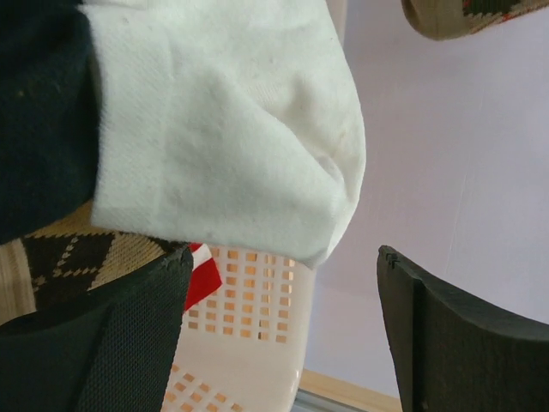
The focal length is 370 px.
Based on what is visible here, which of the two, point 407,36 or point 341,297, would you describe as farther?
point 341,297

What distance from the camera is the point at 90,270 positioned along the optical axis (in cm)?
15.5

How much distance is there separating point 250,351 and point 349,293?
455 millimetres

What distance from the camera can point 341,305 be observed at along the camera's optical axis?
2.377 feet

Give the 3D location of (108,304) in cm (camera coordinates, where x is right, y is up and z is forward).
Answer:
(-3.8, -2.3, 8.7)

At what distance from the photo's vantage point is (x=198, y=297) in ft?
0.87

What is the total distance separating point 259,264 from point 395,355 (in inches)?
6.68

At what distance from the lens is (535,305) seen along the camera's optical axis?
58.7cm

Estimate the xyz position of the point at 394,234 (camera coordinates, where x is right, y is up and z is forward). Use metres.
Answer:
(0.216, -0.052, 0.652)

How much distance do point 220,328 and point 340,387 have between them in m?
0.59

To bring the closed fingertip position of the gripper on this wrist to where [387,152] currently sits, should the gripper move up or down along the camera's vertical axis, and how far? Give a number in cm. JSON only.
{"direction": "up", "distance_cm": 11.1}

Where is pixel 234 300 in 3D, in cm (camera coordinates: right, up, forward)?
(-3.0, -7.3, 28.7)

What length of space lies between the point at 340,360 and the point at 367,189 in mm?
367

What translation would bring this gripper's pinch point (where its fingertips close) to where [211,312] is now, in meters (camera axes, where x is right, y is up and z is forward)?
(-0.053, -0.065, 0.143)

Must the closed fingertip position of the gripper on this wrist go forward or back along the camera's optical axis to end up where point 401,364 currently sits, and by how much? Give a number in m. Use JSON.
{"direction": "back", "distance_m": 0.039}

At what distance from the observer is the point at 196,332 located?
29.4 cm

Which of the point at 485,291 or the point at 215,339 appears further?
the point at 485,291

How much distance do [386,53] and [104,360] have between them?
0.62 metres

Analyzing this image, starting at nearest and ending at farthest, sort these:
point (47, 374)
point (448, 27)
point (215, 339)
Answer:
point (47, 374)
point (448, 27)
point (215, 339)

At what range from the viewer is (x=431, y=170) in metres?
0.60

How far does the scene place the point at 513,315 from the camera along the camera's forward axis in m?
0.08

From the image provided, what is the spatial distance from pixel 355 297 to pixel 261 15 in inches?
25.35

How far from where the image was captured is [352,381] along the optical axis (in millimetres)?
758

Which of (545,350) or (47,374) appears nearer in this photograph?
(545,350)

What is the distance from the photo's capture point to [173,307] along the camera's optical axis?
12.7 centimetres

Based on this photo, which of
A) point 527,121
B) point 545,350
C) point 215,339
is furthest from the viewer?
point 527,121

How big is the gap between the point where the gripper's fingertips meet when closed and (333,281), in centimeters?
59.5
